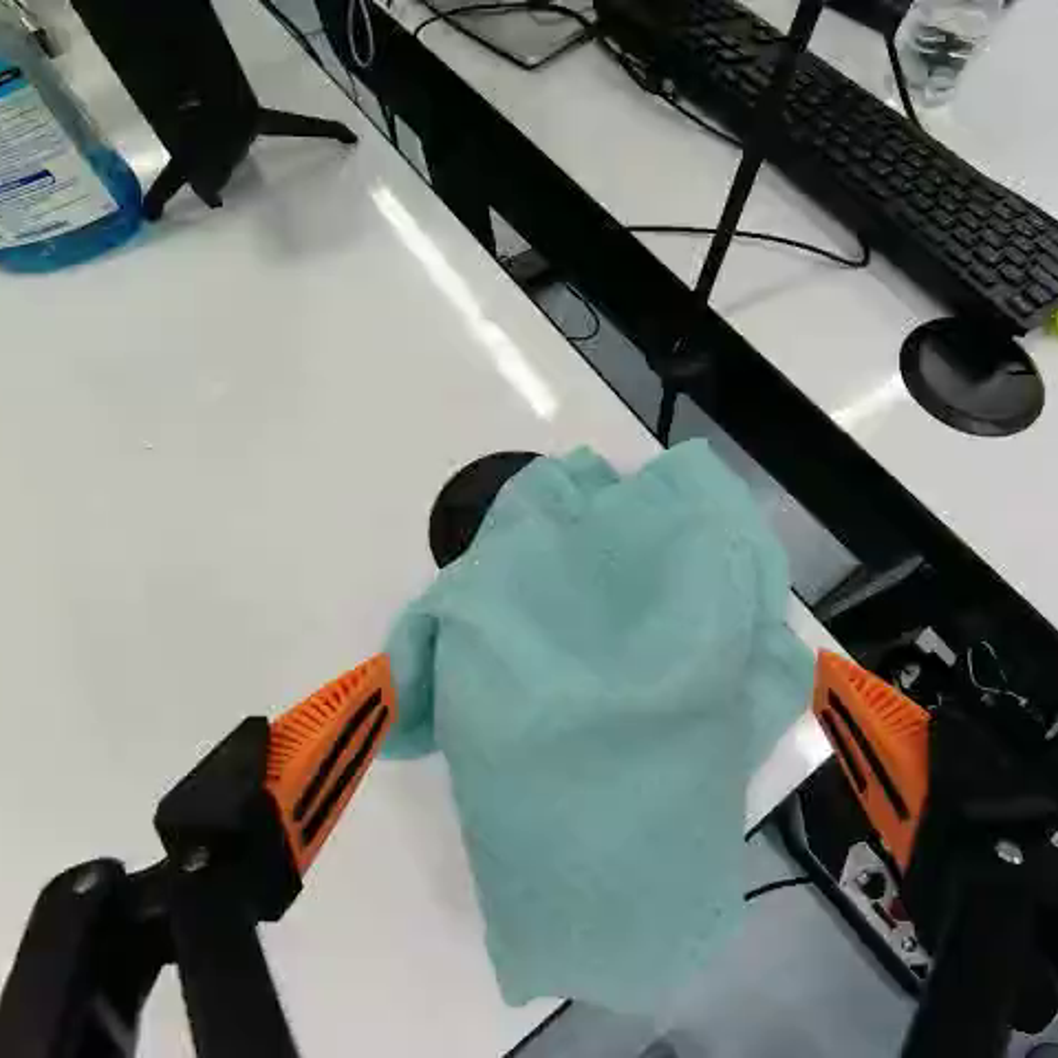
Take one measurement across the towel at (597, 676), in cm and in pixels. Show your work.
Actual size ≈ 22.4 cm
Edges: (584, 1001), (606, 462)
Size in pixels = √((606 - 584)² + (1001 - 462)²) = 539 px
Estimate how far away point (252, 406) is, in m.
0.303
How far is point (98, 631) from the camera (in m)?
0.251
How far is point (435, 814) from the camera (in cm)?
22.9
